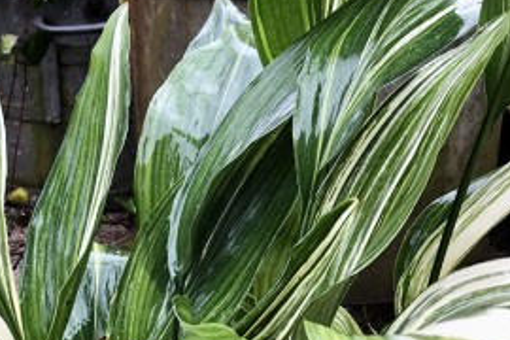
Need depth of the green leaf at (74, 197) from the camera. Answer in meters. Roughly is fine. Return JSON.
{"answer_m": 1.33}
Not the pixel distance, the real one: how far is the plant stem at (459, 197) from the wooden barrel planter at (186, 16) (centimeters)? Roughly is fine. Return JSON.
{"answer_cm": 119}
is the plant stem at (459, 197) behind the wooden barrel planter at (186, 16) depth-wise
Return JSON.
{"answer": false}
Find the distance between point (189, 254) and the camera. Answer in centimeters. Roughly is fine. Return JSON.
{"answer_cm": 126}
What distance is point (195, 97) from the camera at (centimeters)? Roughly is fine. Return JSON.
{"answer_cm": 137}
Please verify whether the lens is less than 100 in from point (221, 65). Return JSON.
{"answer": true}
